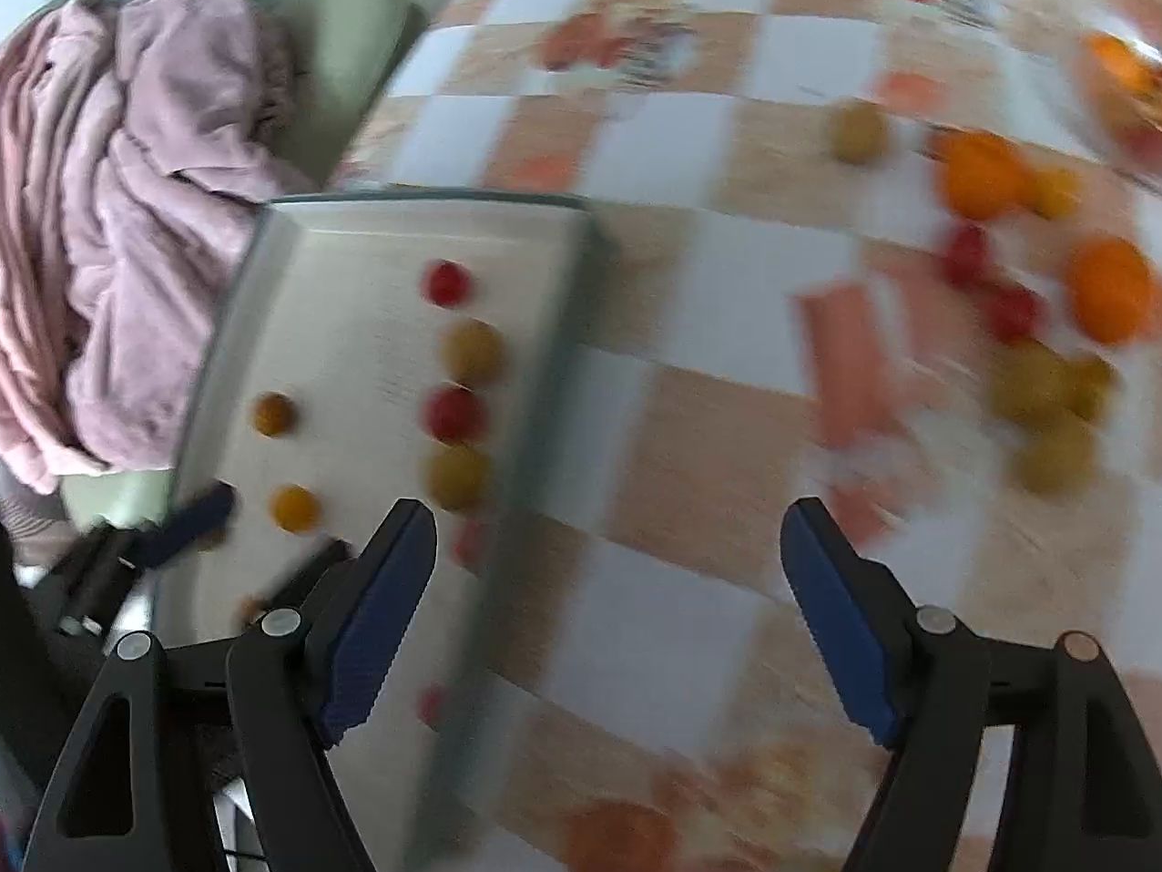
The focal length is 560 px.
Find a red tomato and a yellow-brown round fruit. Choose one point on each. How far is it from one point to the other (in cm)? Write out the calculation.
Red tomato: pixel (1012, 310), depth ≈ 14.5 cm
Yellow-brown round fruit: pixel (471, 346), depth ≈ 20.5 cm
Difference across the image ≈ 18.1 cm
Depth difference = 20.5 - 14.5 = 6.0 cm
Distance = sqrt(difference across the image^2 + depth difference^2) = sqrt(18.1^2 + 6.0^2) = 19.1 cm
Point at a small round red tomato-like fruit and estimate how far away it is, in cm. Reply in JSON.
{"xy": [966, 248], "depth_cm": 15.7}
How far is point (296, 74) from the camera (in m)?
0.60
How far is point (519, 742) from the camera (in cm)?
17.3
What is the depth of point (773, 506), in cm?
17.2
